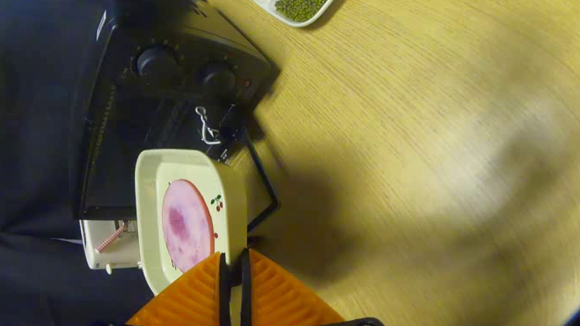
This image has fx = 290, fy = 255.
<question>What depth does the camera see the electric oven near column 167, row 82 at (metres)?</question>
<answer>0.220 m</answer>
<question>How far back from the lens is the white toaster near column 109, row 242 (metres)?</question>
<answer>0.422 m</answer>
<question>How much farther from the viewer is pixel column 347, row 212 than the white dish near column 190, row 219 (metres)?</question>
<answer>0.064 m</answer>
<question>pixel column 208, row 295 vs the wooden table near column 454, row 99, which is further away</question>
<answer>The wooden table near column 454, row 99</answer>
